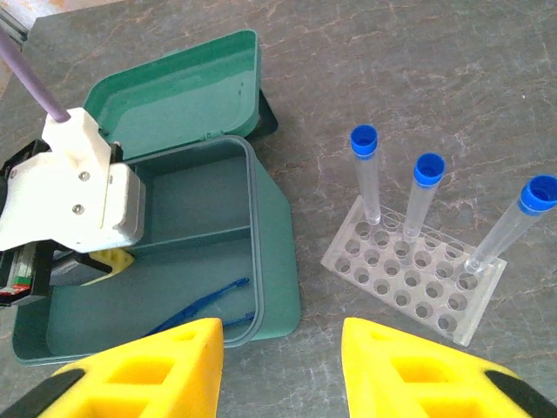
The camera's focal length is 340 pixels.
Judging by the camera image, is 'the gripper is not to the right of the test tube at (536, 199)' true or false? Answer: True.
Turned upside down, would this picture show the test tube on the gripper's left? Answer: Yes.
